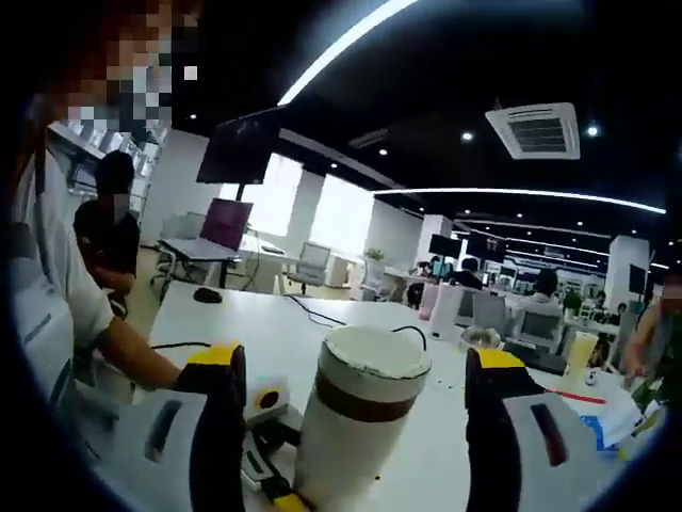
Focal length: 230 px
The distance from the camera to the mouse at pixel 207,293 is 24 in.
The distance from the camera to the spot at 293,171 is 189 in.
The distance from the camera to the spot at 376,417 is 3 in.
The distance from the camera to the spot at 208,213 is 40 in.
The distance from the camera to the spot at 407,130 is 122 in.
The distance from the camera to the spot at 204,145 is 134 in.
Along the viewing axis, the spot at 244,120 lies beyond the spot at 293,380 by 20 in.
